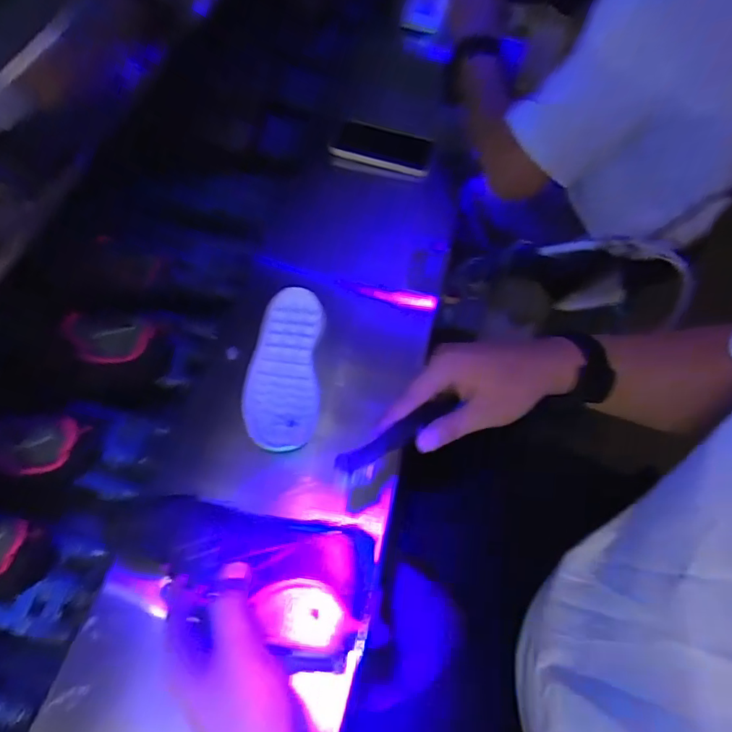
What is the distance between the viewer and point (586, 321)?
3.154 ft

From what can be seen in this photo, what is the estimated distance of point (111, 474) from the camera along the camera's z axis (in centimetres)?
57.6

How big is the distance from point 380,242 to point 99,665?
2.459 ft

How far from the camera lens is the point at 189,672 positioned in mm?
311

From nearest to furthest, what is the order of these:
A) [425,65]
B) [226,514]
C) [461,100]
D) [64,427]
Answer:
[226,514]
[64,427]
[461,100]
[425,65]

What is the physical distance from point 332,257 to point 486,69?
0.417 meters

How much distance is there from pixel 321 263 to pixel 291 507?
0.542 meters

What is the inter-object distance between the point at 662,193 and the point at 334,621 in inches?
27.77

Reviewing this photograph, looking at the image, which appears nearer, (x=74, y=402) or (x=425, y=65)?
(x=74, y=402)

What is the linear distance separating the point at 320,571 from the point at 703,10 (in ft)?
2.127

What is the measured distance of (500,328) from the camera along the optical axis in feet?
2.439

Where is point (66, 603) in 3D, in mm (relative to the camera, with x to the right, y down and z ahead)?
(-290, 230, 507)

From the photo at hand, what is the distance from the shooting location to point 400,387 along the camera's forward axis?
1.318 metres

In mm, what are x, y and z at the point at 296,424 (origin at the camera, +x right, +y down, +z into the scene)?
(-74, 63, 559)

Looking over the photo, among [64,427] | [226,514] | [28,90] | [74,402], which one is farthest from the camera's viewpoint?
[28,90]

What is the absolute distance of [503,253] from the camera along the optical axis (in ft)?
1.928

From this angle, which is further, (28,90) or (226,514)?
(28,90)

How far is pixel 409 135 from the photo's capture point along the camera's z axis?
0.827 meters

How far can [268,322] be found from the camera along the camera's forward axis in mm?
625

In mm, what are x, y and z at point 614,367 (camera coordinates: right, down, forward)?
(211, 1, 444)

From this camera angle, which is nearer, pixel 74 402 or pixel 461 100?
pixel 74 402

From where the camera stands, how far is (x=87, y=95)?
68.1 cm

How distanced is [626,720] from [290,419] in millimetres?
379
